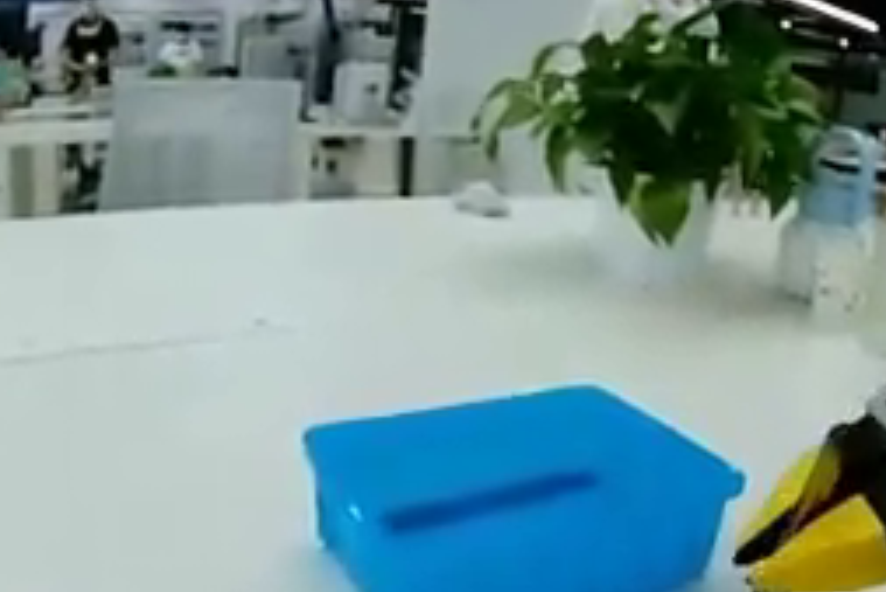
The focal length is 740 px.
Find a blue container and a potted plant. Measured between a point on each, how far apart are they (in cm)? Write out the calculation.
Blue container: at (506, 520), depth ≈ 35.5 cm
Potted plant: at (691, 113), depth ≈ 72.5 cm
Difference in the image plane ≈ 35.4 cm
Depth difference = 72.5 − 35.5 = 37.0 cm
Distance = √(difference in the image plane² + depth difference²) = √(35.4² + 37.0²) = 51.2 cm
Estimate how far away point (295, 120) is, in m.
1.67
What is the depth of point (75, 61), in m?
4.22
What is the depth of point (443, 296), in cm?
73.9
